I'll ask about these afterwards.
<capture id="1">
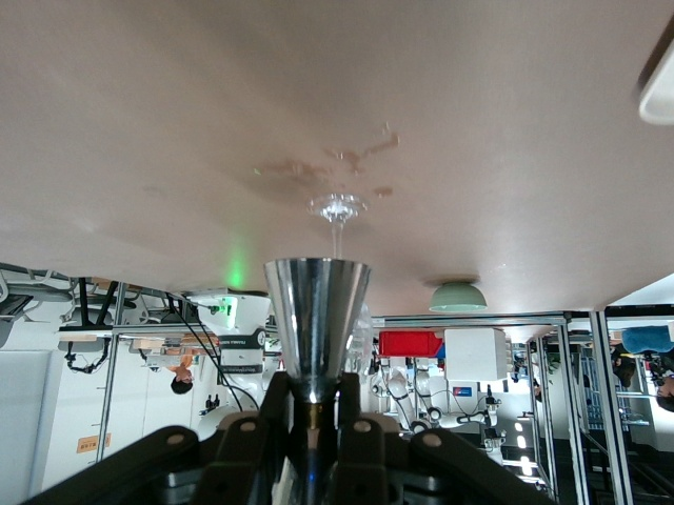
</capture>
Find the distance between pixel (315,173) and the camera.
38.7 centimetres
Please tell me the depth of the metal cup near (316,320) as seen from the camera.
13.9 centimetres
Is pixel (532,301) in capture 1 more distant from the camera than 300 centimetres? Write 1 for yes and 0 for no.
0
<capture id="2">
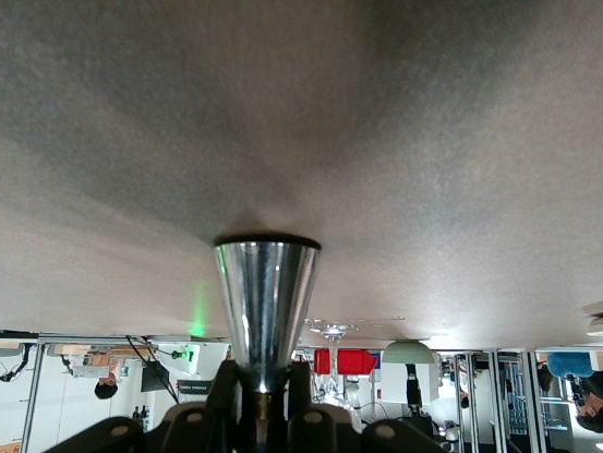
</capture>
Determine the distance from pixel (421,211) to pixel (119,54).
8.3 centimetres
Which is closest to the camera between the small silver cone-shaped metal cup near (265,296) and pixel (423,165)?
pixel (423,165)
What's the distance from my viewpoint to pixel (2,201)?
10.8 centimetres
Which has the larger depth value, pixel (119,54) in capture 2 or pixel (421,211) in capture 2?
pixel (421,211) in capture 2
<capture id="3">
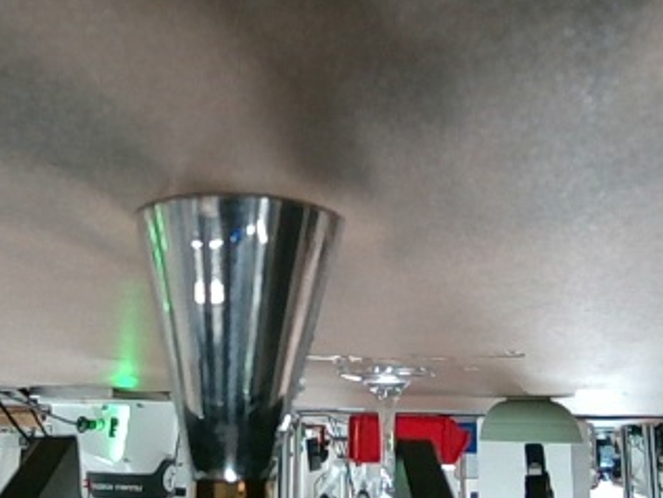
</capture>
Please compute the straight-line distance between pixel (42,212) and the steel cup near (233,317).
4.2 centimetres
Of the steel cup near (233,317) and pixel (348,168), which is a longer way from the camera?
the steel cup near (233,317)
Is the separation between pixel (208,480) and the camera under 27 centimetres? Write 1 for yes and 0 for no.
1
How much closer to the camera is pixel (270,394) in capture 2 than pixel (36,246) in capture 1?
50.2 centimetres
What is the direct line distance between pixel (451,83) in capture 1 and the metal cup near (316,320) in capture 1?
19.5 centimetres
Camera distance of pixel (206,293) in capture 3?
14.7 centimetres
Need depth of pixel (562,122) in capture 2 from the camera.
7.0 centimetres
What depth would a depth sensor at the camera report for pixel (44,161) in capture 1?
36.2 centimetres
